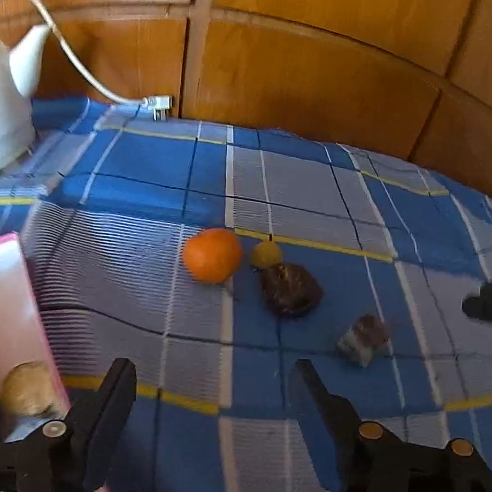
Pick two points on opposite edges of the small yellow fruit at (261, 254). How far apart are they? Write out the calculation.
Physical size ≈ 2.6 cm
Opposite edges: (250, 259), (280, 248)
Size in pixels = √((280 − 250)² + (259 − 248)²) = 32 px
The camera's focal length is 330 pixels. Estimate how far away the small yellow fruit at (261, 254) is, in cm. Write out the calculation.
Depth = focal length × physical size / size in pixels = 330 × 2.6 / 32 = 26.8 cm
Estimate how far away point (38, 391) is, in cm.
14.6
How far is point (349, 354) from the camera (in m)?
0.210
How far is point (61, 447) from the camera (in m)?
0.067
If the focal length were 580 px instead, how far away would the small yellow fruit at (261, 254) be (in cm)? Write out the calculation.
Depth = focal length × physical size / size in pixels = 580 × 2.6 / 32 = 47.1 cm
